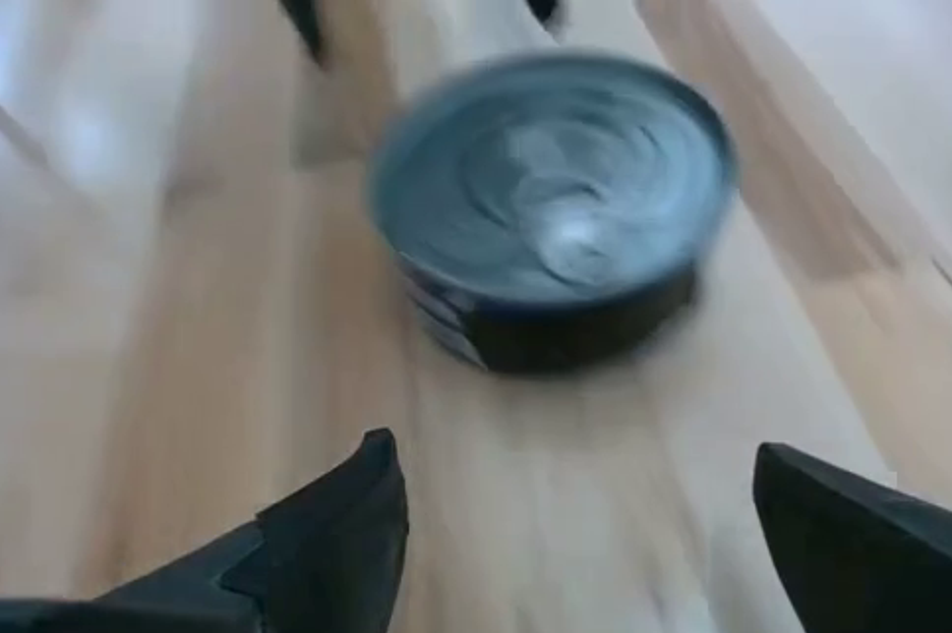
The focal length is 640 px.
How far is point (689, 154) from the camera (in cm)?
14.5
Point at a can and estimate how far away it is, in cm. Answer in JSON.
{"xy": [555, 166], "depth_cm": 14.9}
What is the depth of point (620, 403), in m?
0.147
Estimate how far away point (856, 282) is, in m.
0.161
